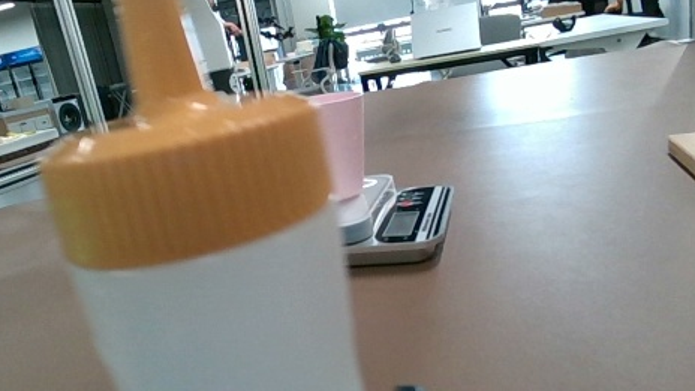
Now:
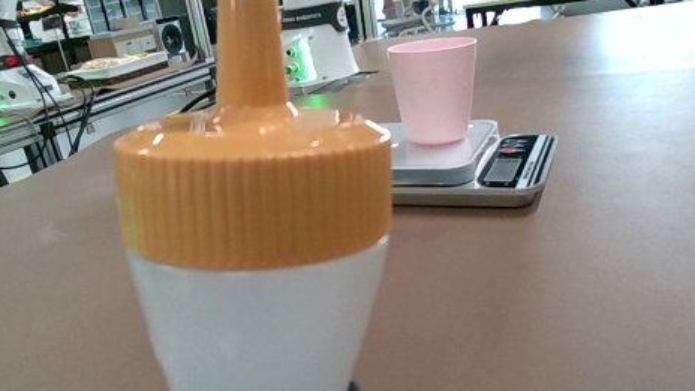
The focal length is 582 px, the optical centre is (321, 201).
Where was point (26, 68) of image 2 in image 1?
out of view
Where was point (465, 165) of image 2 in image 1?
[362, 221]
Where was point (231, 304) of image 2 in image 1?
moved
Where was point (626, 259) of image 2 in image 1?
[533, 307]
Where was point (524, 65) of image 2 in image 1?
[417, 122]
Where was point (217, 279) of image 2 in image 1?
moved
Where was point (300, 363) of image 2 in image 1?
moved
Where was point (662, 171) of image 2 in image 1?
[557, 214]
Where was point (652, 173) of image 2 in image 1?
[547, 216]
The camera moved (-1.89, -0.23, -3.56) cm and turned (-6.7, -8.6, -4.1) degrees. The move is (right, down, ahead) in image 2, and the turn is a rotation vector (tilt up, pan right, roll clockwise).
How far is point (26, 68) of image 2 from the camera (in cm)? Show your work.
In image 1: out of view, so can't triangulate
Depth by eye: about 155.1 cm
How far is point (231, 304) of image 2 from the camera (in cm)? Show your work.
In image 1: it moved, so can't triangulate
Depth by eye: about 8.7 cm
